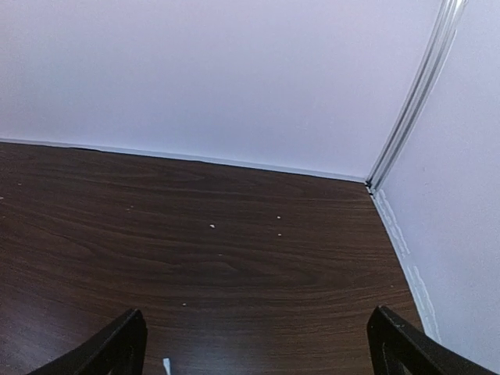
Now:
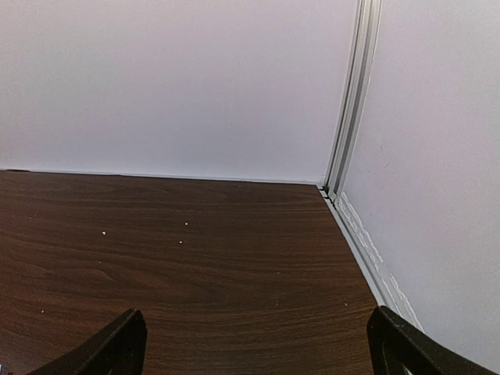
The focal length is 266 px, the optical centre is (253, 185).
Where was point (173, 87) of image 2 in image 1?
[265, 90]
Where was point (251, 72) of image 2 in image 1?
[334, 88]
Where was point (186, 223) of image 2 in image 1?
[278, 217]
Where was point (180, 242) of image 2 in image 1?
[279, 235]
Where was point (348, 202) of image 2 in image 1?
[385, 199]
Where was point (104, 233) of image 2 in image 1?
[212, 226]
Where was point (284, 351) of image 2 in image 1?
[360, 317]
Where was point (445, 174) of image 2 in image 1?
[468, 210]
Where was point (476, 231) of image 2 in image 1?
[479, 254]
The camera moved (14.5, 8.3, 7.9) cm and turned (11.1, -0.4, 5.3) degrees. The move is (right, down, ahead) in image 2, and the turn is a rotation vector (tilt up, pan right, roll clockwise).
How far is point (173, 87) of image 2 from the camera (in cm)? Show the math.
Same point in image 1: (265, 90)
Lens distortion: too large to triangulate
Depth ≈ 40.7 cm
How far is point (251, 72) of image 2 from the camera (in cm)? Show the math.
Same point in image 1: (334, 88)
Lens distortion: too large to triangulate
Depth ≈ 40.7 cm
